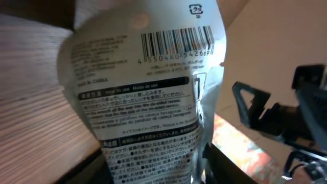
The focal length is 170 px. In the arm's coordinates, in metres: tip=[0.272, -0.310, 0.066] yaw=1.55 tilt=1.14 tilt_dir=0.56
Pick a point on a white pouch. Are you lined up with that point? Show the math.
White pouch: at (148, 92)
Where the gripper would land if lowered vertically: (68, 67)
Offset right in the picture ~ 0.016 m
Offset up in the picture ~ 0.037 m (as if seen from straight overhead; perspective puts the point's pixel below the landing spot)
Picture right, in the arm's axes = (cos(yaw), sin(yaw)) = (cos(1.55), sin(1.55)) = (0.021, 1.000)
Picture up, in the arm's axes = (-sin(yaw), cos(yaw)) = (-1.000, 0.021)
Move = offset right * picture right + offset up * picture up = 0.016 * (0.021, 1.000) + 0.037 * (-1.000, 0.021) = (-0.037, 0.017) m
Goal = tip + move = (0.272, -0.310) + (-0.037, 0.017) = (0.235, -0.293) m
Distance to move = sqrt((-0.037)**2 + 0.017**2) = 0.041 m
Lined up (within 0.02 m)? 0.041 >= 0.02, so no
